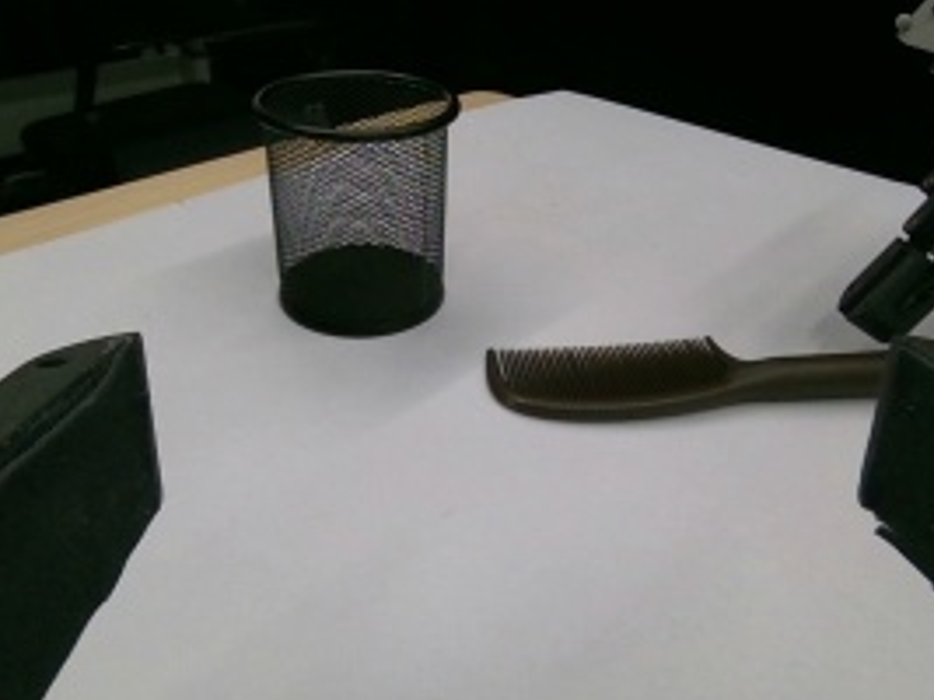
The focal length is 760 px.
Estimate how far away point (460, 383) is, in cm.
32.9
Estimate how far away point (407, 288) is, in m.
0.351
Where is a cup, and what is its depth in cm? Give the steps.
Pixel: (376, 288)
Opposite edges: (355, 71), (355, 334)
Size in pixels = 334 - 71 = 263 px
Real size ~ 12.6 cm
Distance = focal length * real size / size in pixels = 760 * 12.6 / 263 = 36.4 cm
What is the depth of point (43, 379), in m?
0.078
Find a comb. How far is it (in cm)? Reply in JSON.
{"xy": [659, 376], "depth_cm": 32.7}
